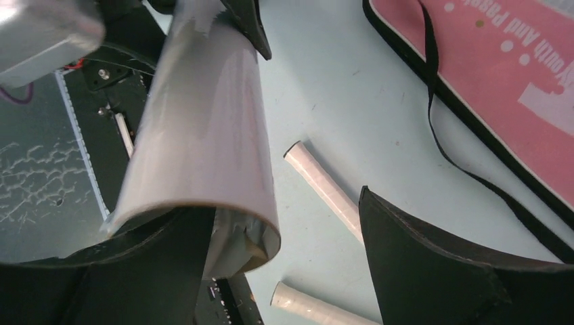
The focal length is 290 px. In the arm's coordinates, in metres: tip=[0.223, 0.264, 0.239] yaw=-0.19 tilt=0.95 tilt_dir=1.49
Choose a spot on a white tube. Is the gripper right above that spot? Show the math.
White tube: at (298, 156)
Spot straight below the gripper: (286, 195)
Error right in the image ≈ -0.017 m, after correcting for the viewing angle (in raw pixels, the point is right of the landing spot)
Error up in the image ≈ 0.035 m
Image right, in the arm's axes = (cos(yaw), sin(yaw)) = (cos(-0.19), sin(-0.19)) = (0.982, -0.189)
Image up, in the arm's axes = (-sin(yaw), cos(yaw)) = (0.189, 0.982)
Move = error right × image right + error up × image up = -0.017 × (0.982, -0.189) + 0.035 × (0.189, 0.982) = (-0.010, 0.038) m
Target = tip + move = (0.223, 0.264) + (-0.010, 0.038) = (0.213, 0.302) m
Length of the move = √((-0.010)² + 0.038²) = 0.039 m
Lined up (within 0.02 m)? 0.039 ≥ 0.02, so no
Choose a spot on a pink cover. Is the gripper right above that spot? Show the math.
Pink cover: at (505, 42)
Spot straight below the gripper: (286, 195)
Error right in the image ≈ 0.216 m
Error up in the image ≈ 0.160 m
Image right, in the arm's axes = (cos(yaw), sin(yaw)) = (cos(-0.19), sin(-0.19)) = (0.982, -0.189)
Image up, in the arm's axes = (-sin(yaw), cos(yaw)) = (0.189, 0.982)
Move = error right × image right + error up × image up = 0.216 × (0.982, -0.189) + 0.160 × (0.189, 0.982) = (0.242, 0.116) m
Target = tip + move = (0.223, 0.264) + (0.242, 0.116) = (0.465, 0.380) m
Length of the move = √(0.242² + 0.116²) = 0.268 m
Lined up (within 0.02 m)? 0.268 ≥ 0.02, so no
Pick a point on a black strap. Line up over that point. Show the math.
Black strap: at (547, 237)
Spot straight below the gripper: (286, 195)
Error right in the image ≈ 0.272 m
Error up in the image ≈ -0.060 m
Image right, in the arm's axes = (cos(yaw), sin(yaw)) = (cos(-0.19), sin(-0.19)) = (0.982, -0.189)
Image up, in the arm's axes = (-sin(yaw), cos(yaw)) = (0.189, 0.982)
Move = error right × image right + error up × image up = 0.272 × (0.982, -0.189) + (-0.060) × (0.189, 0.982) = (0.256, -0.110) m
Target = tip + move = (0.223, 0.264) + (0.256, -0.110) = (0.479, 0.154) m
Length of the move = √(0.256² + (-0.110)²) = 0.279 m
Already lined up (within 0.02 m)? 0.279 ≥ 0.02, so no
